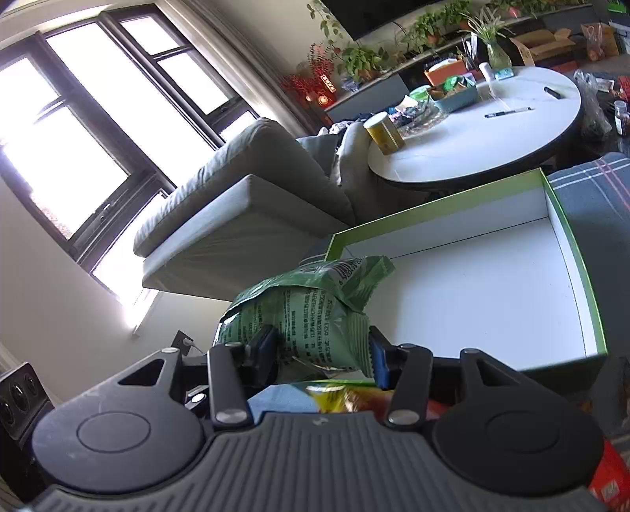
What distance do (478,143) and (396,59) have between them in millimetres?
1706

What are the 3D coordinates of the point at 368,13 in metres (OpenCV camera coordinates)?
(0.375, -1.829, 1.550)

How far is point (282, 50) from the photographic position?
1.89 metres

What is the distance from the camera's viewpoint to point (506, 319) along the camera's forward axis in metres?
0.22

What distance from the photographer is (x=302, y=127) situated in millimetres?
2067

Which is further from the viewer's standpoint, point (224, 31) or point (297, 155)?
point (224, 31)

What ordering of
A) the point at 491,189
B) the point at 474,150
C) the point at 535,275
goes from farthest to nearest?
the point at 474,150, the point at 491,189, the point at 535,275

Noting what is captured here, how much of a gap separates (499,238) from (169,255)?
64.0 centimetres

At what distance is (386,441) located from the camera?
0.05 m

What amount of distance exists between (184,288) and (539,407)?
0.85 meters

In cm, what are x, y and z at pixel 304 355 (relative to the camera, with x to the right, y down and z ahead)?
(-0.6, 4.3, 12.9)

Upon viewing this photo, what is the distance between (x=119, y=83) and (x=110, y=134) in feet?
1.51

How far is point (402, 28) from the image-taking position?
1.60 metres

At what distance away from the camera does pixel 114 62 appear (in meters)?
1.14

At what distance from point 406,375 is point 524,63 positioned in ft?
7.47

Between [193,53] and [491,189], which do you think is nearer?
[491,189]

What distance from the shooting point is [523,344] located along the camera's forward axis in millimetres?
197

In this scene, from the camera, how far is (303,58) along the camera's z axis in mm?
1917

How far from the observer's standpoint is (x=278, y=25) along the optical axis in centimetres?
172.2

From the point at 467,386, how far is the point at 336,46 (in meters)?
2.42

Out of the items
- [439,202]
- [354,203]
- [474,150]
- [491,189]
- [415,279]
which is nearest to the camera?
[491,189]

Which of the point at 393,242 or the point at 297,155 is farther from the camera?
the point at 297,155

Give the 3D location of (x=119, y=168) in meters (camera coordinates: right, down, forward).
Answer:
(-0.951, -0.448, 1.112)
